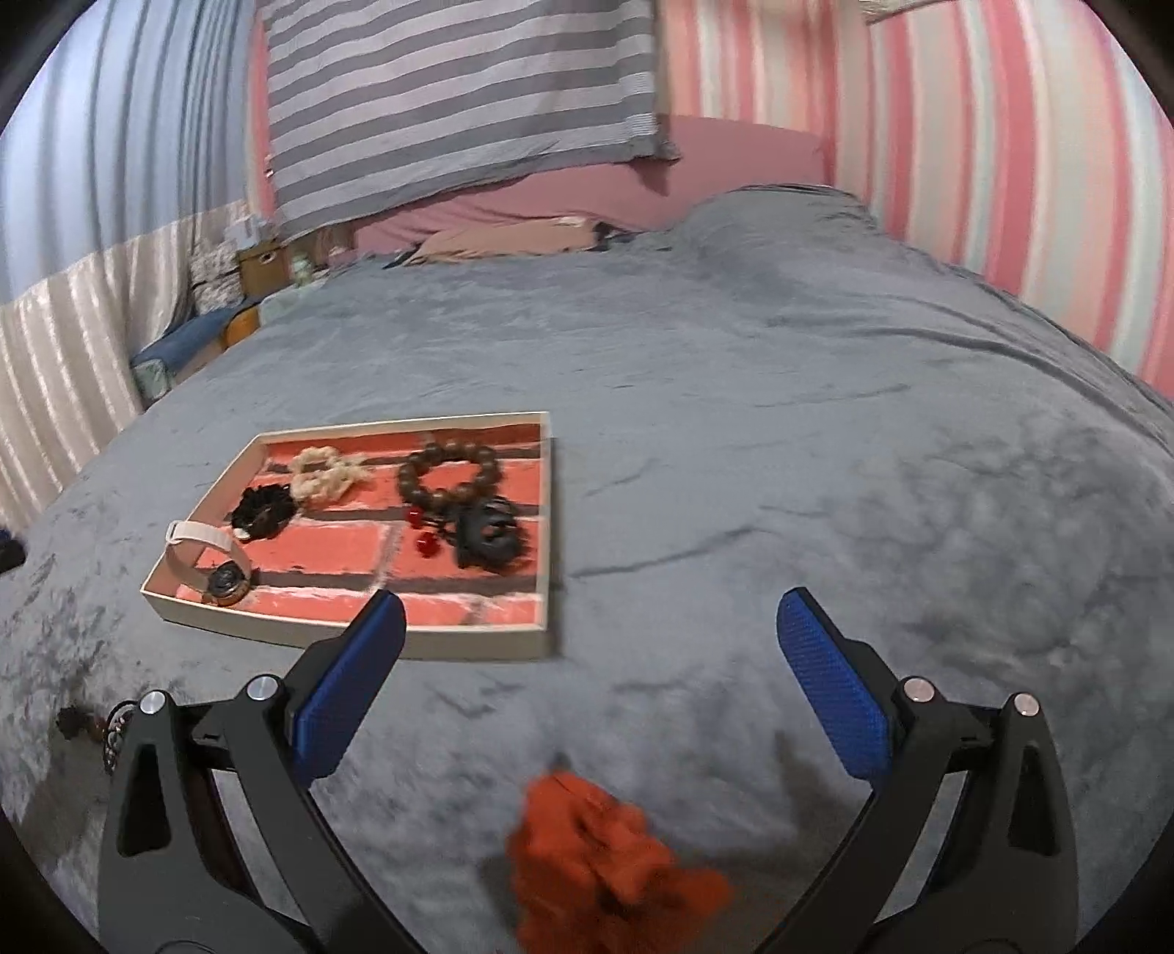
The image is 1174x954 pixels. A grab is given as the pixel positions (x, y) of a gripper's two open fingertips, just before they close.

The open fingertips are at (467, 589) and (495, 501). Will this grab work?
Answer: Yes

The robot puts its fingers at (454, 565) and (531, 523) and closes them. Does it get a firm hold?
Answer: Yes

